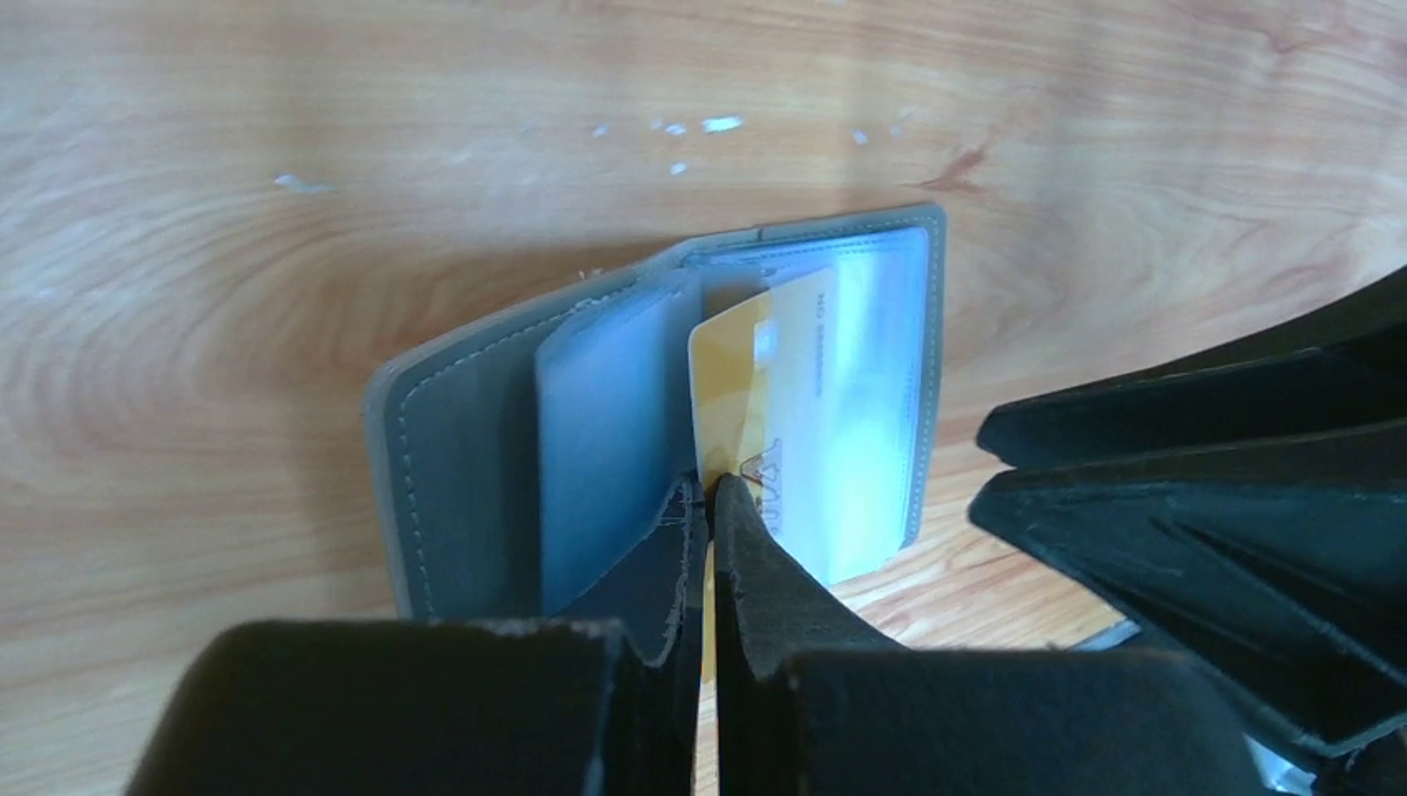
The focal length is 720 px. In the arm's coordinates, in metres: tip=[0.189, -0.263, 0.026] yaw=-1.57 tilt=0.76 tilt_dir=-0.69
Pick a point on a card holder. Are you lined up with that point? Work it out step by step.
Card holder: pixel (555, 380)
Where the gripper would land if lowered vertically: (660, 453)
Offset right in the image ~ -0.036 m
Offset up in the image ~ 0.032 m
Image right, in the arm's axes = (cos(yaw), sin(yaw)) = (cos(-1.57), sin(-1.57)) = (0.001, -1.000)
Image up, in the arm's axes = (-sin(yaw), cos(yaw)) = (1.000, 0.001)
Move = offset right * image right + offset up * image up = -0.036 * (0.001, -1.000) + 0.032 * (1.000, 0.001) = (0.032, 0.036) m
New position = tip + move = (0.189, -0.263) + (0.032, 0.036) = (0.221, -0.227) m
Length of the move = sqrt(0.032**2 + 0.036**2) = 0.048 m
Lined up (within 0.02 m)? 0.048 >= 0.02, so no
